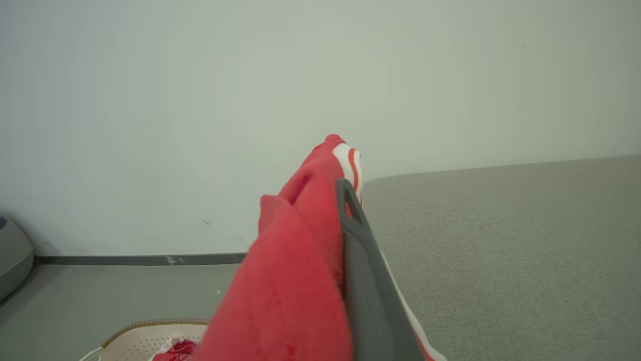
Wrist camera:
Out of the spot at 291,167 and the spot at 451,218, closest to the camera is the spot at 451,218.
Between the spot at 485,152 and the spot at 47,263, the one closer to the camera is the spot at 485,152.
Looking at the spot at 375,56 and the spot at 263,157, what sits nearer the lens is the spot at 375,56.
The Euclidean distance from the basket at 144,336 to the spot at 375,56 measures 75.6 centimeters.
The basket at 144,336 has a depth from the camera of 52.0 centimeters.
